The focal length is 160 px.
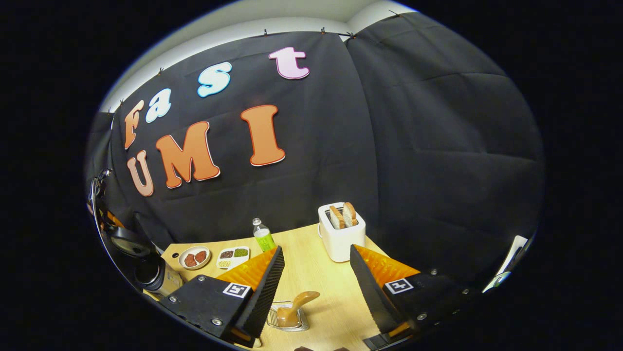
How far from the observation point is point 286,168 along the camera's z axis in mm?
737

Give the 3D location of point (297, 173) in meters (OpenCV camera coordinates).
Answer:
(-0.073, -0.027, 0.756)

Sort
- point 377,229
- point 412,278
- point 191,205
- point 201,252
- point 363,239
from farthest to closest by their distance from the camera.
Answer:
point 377,229 → point 191,205 → point 201,252 → point 363,239 → point 412,278

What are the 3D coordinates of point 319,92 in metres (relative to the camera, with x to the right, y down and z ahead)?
(0.036, -0.508, 0.703)

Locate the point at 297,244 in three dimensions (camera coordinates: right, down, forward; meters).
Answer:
(-0.067, 0.323, 0.619)

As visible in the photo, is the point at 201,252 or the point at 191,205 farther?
the point at 191,205

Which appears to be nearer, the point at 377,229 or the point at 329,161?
the point at 329,161

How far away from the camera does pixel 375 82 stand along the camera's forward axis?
26.85 inches

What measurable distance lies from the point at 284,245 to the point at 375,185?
638mm

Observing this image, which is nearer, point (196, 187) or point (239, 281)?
point (239, 281)

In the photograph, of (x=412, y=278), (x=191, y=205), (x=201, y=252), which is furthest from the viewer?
(x=191, y=205)

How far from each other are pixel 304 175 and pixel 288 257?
0.436m

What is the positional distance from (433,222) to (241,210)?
0.951 metres

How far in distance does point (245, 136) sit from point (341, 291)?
778mm

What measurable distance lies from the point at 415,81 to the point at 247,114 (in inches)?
32.23

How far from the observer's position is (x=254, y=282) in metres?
0.078

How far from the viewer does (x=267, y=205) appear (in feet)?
2.465

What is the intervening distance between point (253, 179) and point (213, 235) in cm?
46.1

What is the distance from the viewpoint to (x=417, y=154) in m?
0.596

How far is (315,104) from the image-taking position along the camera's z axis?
2.330 feet

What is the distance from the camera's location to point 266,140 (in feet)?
2.247

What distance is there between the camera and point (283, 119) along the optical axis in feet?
2.247

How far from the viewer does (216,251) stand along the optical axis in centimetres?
59.7
